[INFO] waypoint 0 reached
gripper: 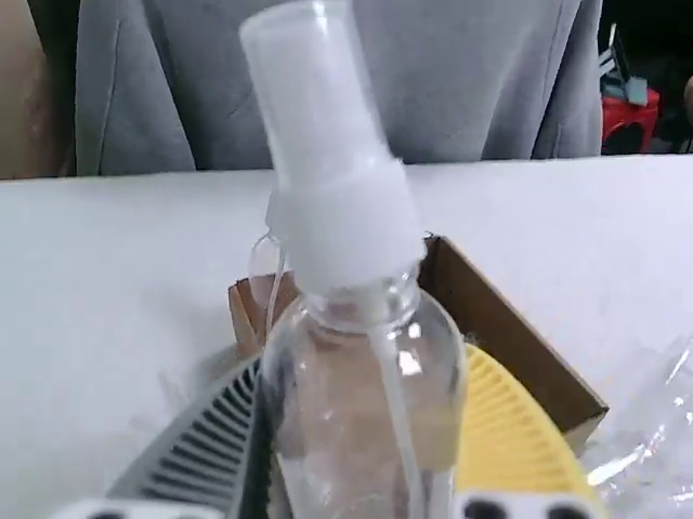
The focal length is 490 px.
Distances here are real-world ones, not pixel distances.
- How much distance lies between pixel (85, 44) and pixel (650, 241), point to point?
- around 494mm
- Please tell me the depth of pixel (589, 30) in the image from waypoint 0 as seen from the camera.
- around 466mm
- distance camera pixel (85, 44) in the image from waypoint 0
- around 416mm
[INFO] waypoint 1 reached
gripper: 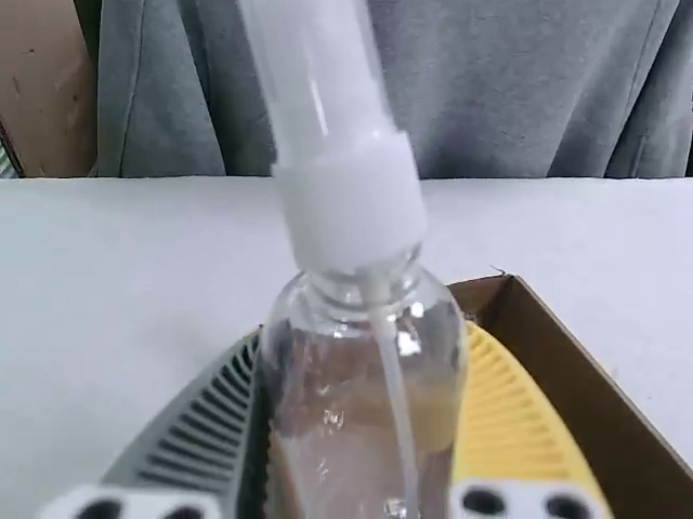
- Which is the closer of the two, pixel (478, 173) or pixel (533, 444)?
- pixel (533, 444)
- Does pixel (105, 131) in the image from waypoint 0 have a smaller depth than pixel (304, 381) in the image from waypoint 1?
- no
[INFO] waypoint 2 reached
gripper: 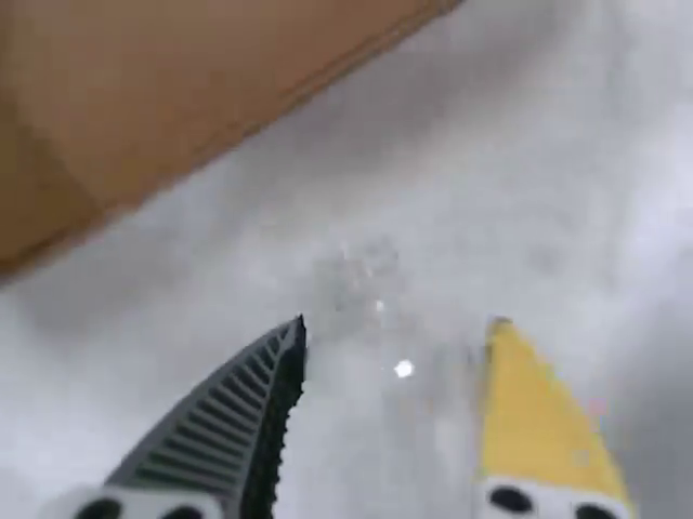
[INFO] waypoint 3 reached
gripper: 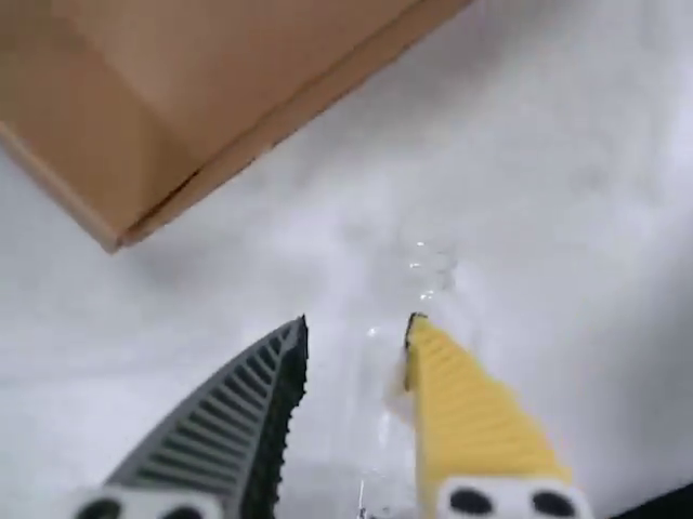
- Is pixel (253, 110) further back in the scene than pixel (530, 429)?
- yes
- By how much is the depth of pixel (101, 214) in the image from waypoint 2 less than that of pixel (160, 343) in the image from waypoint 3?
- 48mm
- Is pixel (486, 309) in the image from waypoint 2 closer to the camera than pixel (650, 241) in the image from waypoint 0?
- yes
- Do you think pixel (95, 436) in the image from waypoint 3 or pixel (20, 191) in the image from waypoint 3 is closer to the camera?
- pixel (20, 191) in the image from waypoint 3
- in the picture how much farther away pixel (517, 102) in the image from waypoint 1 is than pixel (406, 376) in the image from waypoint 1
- around 314mm
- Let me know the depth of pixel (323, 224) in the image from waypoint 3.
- around 148mm
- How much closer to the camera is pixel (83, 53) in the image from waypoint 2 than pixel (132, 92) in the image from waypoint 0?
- 335mm
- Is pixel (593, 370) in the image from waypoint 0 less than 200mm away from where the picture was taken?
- no
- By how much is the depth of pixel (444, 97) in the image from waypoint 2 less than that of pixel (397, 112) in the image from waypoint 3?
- 22mm
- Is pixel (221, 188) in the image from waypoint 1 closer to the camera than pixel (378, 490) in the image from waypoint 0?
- no
